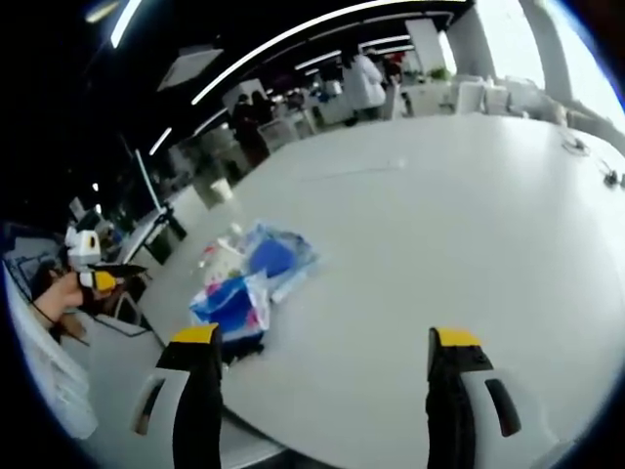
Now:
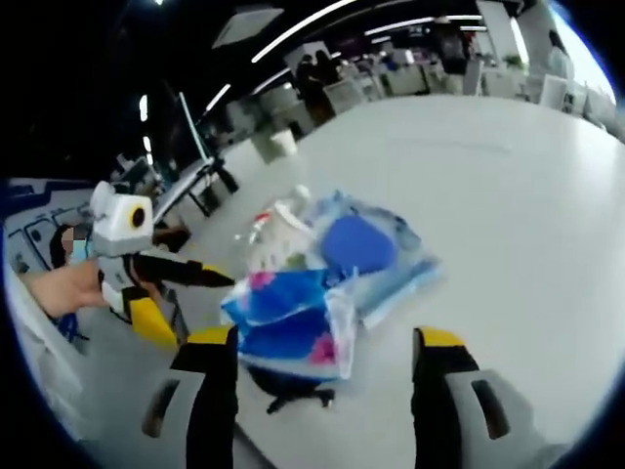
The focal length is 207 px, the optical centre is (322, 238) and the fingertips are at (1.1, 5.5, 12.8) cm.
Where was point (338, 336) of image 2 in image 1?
[256, 303]
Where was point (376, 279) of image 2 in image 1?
[282, 275]
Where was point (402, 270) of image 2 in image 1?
[298, 266]
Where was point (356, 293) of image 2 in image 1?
[268, 282]
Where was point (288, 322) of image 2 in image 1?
[229, 305]
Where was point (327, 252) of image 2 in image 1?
[253, 265]
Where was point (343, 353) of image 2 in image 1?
[260, 313]
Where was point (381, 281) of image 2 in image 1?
[284, 275]
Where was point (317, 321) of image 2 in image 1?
[245, 300]
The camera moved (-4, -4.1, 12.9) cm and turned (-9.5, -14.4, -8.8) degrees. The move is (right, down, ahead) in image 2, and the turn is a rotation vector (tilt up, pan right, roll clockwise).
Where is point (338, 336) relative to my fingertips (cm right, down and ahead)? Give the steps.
In image 1: (256, 303)
Lens distortion: small
Corrected for the turn = (256, 303) rotated by (9.5, 14.4, 8.8) degrees = (305, 259)
Disparity in y = 259 − 336 = -77 px
Pixels from centre = 259 − 238 = 21 px
Depth = (focal length × move down − pixels from centre × move ahead) / disparity = (207 × (-4.1) − 21 × 12.9) / (-77) = (-848.7 − 270.9) / (-77) = -1119.6 / (-77) = 14.5 cm
Right of the camera ≈ 1.3 cm
Down from the camera ≈ 7.5 cm
From the fingertips = (right, down, depth) − fingertips = (1.3, 7.5, 14.5) − (1.1, 5.5, 12.8) = (0.2, 2.0, 1.7) cm
Between the fingers? no
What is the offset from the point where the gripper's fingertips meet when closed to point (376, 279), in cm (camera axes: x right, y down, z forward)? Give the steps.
In image 1: (282, 275)
Lens distortion: too large to triangulate
Depth ≈ 20.6 cm
Right of the camera ≈ 5.6 cm
Down from the camera ≈ 4.3 cm
From the fingertips = (right, down, depth) − fingertips = (5.6, 4.3, 20.6) − (1.1, 5.5, 12.8) = (4.5, -1.2, 7.8) cm
Between the fingers? no
